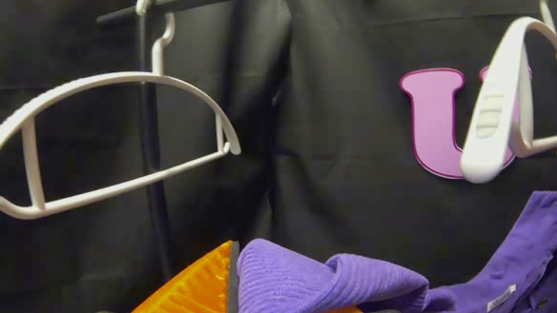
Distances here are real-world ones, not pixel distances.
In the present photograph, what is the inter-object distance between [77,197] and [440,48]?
694mm

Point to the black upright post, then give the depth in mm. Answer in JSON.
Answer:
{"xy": [151, 156], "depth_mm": 254}

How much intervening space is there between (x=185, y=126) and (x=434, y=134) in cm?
49.7

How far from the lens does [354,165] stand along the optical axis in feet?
2.22

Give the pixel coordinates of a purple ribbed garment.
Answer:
(359, 293)

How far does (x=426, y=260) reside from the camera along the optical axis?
2.024 feet

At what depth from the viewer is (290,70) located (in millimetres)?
744

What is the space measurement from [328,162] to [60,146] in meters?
0.55

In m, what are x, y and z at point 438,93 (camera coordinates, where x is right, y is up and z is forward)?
(0.342, 0.133, 0.570)

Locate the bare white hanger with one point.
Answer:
(507, 103)

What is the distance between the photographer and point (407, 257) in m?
0.64

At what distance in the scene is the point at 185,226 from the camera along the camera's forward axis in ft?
1.64

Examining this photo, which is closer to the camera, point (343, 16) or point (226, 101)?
point (226, 101)

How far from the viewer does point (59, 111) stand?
0.33m

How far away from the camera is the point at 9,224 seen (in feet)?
0.95

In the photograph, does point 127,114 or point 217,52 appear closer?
point 127,114

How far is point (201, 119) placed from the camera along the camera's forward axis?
0.53m

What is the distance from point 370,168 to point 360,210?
0.11 metres

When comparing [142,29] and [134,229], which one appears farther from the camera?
[134,229]

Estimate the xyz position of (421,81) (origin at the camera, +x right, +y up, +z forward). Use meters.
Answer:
(0.311, 0.168, 0.586)
